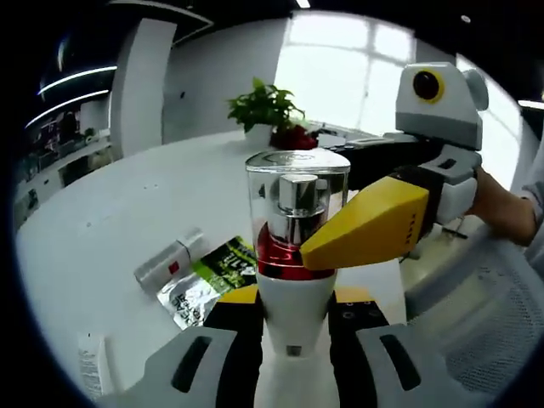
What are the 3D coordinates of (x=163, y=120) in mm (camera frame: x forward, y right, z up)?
(2356, -2277, 1613)

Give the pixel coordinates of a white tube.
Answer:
(92, 365)

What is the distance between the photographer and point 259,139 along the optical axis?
0.829m

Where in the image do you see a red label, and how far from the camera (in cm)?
(173, 265), 18.3 cm

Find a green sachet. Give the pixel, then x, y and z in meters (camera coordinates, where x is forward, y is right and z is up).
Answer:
(218, 276), at (0.199, -0.088, -0.082)

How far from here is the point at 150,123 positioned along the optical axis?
5.735 feet

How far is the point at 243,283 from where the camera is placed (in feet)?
0.648

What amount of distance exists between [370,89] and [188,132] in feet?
8.948

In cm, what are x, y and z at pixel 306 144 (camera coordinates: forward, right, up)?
(83.7, 8.0, 31.5)

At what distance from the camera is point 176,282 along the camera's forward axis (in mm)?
175

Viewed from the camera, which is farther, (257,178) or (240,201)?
(240,201)

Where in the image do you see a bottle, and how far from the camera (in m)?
(293, 255), 0.069 m

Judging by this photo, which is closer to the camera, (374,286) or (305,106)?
(374,286)

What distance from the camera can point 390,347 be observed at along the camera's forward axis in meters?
0.045

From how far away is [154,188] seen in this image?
373mm

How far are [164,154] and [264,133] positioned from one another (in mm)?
498

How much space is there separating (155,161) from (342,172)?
779mm

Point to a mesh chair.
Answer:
(484, 331)

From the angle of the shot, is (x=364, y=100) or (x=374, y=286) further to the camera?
(x=364, y=100)

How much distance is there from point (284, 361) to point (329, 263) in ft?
0.488

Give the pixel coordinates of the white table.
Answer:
(127, 195)

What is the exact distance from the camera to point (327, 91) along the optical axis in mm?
1789

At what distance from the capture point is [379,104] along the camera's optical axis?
169.4 centimetres
